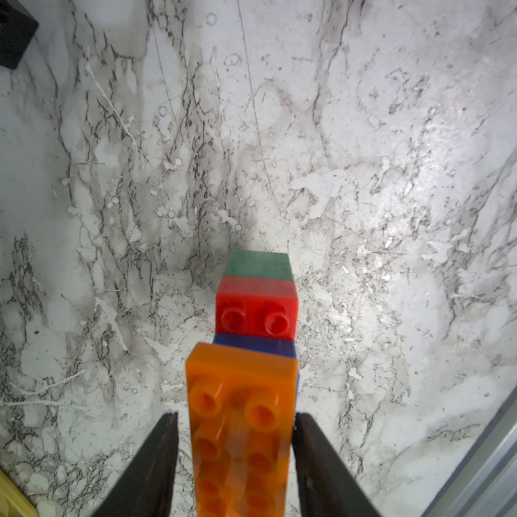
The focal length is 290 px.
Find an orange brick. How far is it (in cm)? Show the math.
Pixel: (240, 383)
Edges: (190, 429), (290, 437)
Span in the image = √((290 − 190)² + (437 − 429)²) = 100 px
Physical span ≈ 2.8 cm
Distance from the camera = focal length × physical span / span in the image = 290 × 2.8 / 100 = 8.1 cm
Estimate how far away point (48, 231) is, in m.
0.20
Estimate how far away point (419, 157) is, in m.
0.17
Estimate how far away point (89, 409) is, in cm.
25.0
